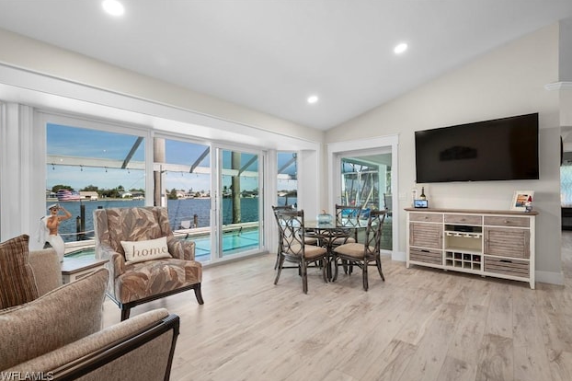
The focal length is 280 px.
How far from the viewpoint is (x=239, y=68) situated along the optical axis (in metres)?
3.30

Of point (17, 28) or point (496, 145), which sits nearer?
point (17, 28)

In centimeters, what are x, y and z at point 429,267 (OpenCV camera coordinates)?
(221, 118, 425)

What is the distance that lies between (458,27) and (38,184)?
4941mm

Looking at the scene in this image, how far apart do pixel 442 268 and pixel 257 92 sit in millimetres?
3638

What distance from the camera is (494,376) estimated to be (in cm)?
178

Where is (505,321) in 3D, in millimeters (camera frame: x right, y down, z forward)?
(1993, 1191, 2512)

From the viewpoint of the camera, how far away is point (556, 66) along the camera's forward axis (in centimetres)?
349

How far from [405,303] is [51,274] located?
3106mm

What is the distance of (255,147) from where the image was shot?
521 cm

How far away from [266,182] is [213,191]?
1.16m

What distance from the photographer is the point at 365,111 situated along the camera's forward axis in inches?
203

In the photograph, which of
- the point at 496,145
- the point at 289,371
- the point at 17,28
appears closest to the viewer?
the point at 289,371

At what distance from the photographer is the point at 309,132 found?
5.38 metres

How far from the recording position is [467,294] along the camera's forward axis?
318 centimetres

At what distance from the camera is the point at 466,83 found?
4155 millimetres

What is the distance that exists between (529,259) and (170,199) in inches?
191

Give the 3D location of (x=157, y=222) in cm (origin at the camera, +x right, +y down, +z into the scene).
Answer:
(-153, 38, 330)

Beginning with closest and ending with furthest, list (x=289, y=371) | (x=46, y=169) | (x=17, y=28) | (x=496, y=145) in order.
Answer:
(x=289, y=371), (x=17, y=28), (x=46, y=169), (x=496, y=145)

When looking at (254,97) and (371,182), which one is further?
(371,182)

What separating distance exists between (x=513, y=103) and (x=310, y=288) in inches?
146

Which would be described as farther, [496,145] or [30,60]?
[496,145]

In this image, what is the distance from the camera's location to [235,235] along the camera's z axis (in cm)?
502
